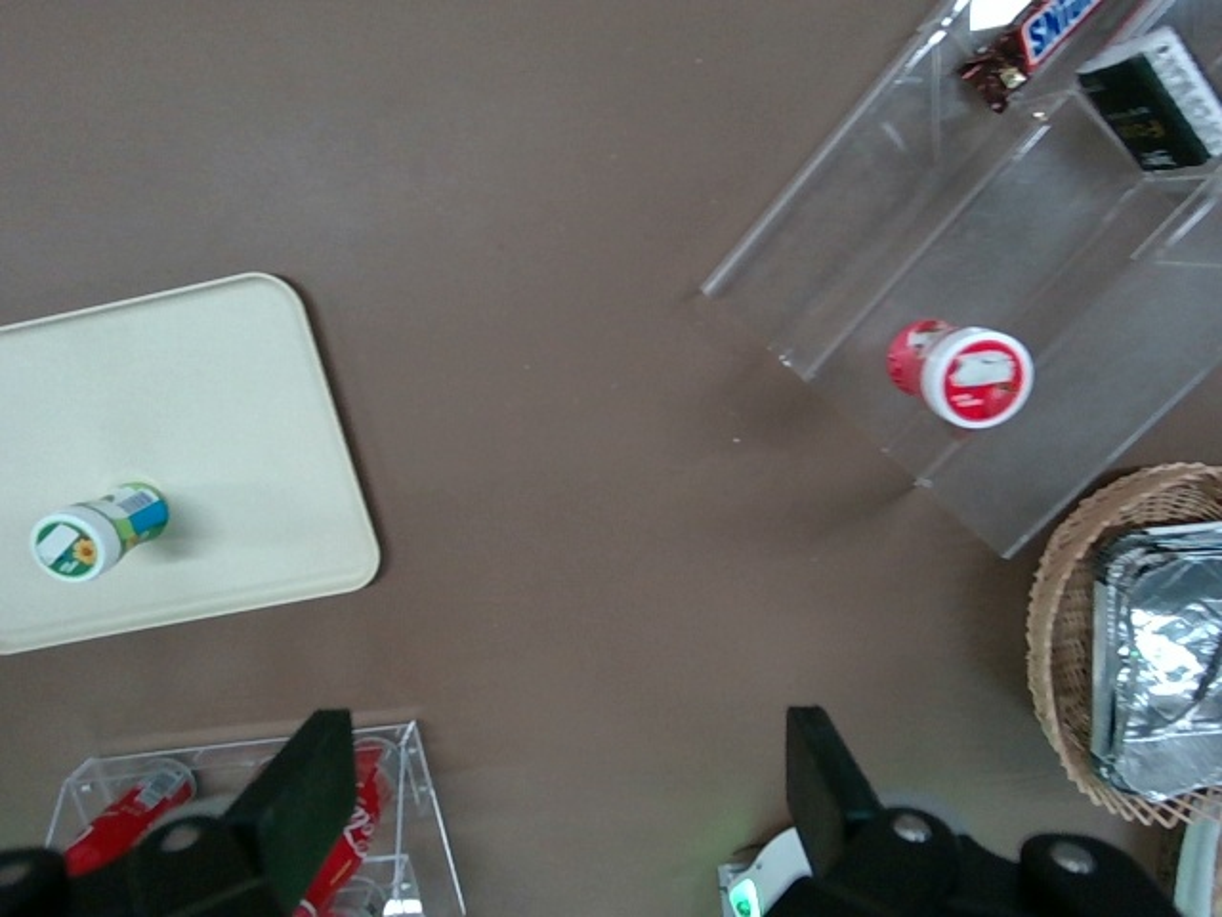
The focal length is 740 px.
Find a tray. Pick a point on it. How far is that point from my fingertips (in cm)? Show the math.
Where the fingertips would meet: at (573, 712), depth ≈ 15.5 cm
Tray: at (210, 440), depth ≈ 59.1 cm
Ahead = object depth - fingertip depth = 59.1 - 15.5 = 43.6 cm
Right of the fingertips ≈ -32.1 cm
Down from the fingertips ≈ -6.9 cm
Straight-line distance = sqrt(ahead^2 + right^2 + down^2) = sqrt(43.6^2 + (-32.1)^2 + (-6.9)^2) = 54.6 cm
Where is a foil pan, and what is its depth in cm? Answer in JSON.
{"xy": [1165, 660], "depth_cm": 55.6}
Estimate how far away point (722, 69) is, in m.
0.52
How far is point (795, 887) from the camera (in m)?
0.08
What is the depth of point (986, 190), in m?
0.53
